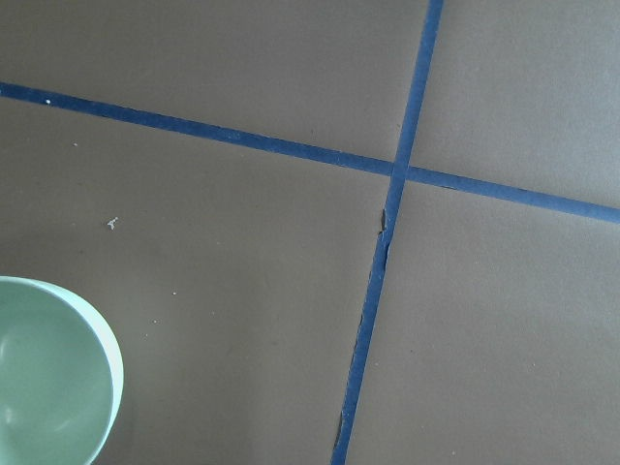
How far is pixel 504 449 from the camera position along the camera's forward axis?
32.3 cm

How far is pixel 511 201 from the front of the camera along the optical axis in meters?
0.316

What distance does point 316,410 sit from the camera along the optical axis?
1.054 feet

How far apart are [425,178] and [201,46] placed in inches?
7.12

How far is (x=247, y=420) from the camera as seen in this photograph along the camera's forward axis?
0.321 meters

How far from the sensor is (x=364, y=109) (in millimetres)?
313

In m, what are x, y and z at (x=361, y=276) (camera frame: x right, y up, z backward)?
(0.036, -0.032, -0.317)

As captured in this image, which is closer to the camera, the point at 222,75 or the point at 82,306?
the point at 82,306

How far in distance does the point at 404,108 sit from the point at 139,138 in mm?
186

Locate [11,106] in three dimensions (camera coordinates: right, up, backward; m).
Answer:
(-0.210, 0.087, -0.311)

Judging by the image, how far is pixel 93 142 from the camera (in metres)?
0.313

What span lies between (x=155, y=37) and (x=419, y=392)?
312mm

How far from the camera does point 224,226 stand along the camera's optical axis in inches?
12.43

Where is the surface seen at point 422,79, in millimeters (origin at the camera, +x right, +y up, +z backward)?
(78, 105, -312)

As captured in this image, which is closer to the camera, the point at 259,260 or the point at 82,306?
the point at 82,306

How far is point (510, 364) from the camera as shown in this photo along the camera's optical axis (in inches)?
12.63

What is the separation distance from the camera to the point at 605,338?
0.321 m

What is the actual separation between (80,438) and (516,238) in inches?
12.80

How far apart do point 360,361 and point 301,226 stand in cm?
10.6

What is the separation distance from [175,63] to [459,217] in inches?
8.88
